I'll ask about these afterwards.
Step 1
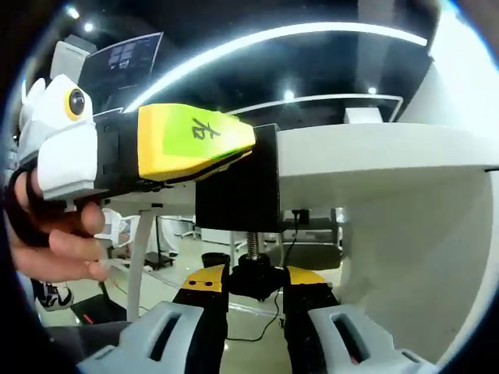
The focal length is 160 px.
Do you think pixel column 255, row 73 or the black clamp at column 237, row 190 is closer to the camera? the black clamp at column 237, row 190
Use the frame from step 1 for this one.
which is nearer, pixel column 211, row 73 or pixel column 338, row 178 pixel column 338, row 178
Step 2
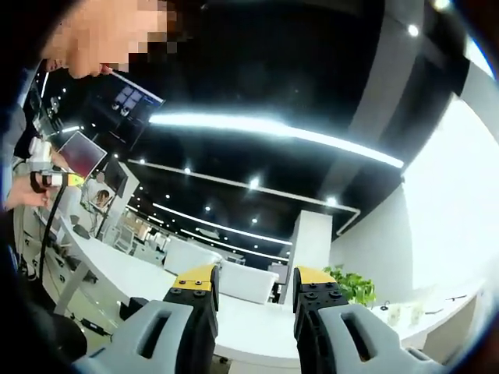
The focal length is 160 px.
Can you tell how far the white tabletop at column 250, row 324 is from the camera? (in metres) 0.4 metres
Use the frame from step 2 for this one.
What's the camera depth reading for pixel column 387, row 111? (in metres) 1.5 metres
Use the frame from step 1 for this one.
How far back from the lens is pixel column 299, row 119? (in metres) 3.6 metres
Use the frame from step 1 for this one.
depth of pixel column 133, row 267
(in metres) 0.5 metres
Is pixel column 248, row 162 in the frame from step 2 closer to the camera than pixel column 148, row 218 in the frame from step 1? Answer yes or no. no
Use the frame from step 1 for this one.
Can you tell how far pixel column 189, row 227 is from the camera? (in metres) 3.4 metres
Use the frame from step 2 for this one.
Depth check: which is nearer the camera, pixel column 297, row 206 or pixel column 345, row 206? pixel column 345, row 206
